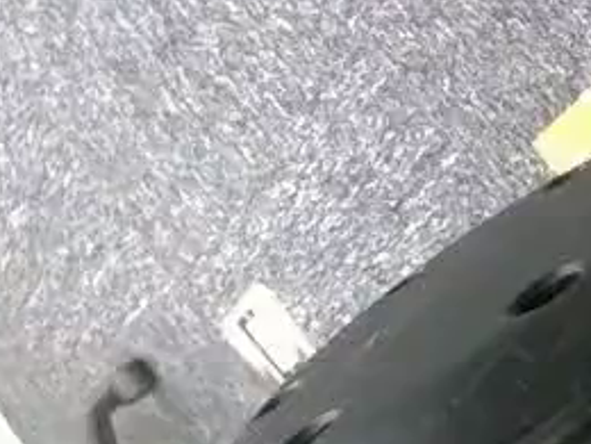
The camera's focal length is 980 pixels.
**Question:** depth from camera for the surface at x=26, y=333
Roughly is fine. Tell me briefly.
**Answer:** The surface at x=26, y=333 is at a depth of 0.78 meters.

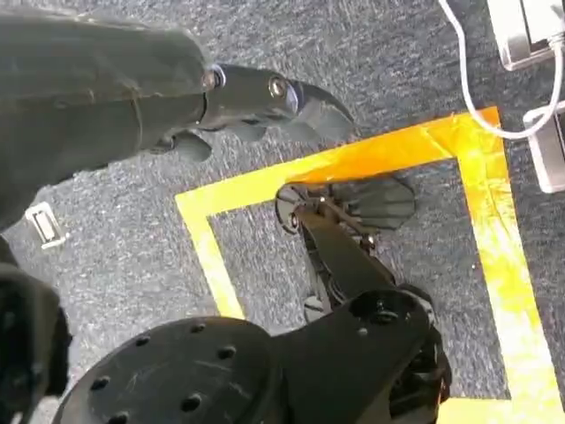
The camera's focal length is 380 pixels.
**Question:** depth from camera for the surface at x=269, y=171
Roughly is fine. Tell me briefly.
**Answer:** The surface at x=269, y=171 is at a depth of 0.54 meters.

